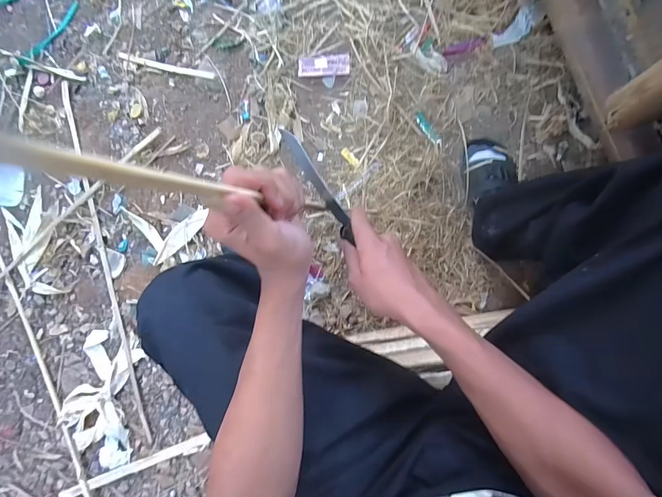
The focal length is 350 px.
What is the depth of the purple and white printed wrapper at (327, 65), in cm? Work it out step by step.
Opposite edges: (298, 67), (350, 64)
True span ≈ 12.8 cm
Span in the image = √((350 - 298)² + (67 - 64)²) = 52 px
Distance = focal length · true span / span in the image = 350 · 12.8 / 52 = 86.2 cm
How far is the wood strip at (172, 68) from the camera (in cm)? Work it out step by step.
Opposite edges: (117, 56), (215, 78)
True span ≈ 26.7 cm
Span in the image = √((215 - 117)² + (78 - 56)²) = 100 px
Distance = focal length · true span / span in the image = 350 · 26.7 / 100 = 93.5 cm
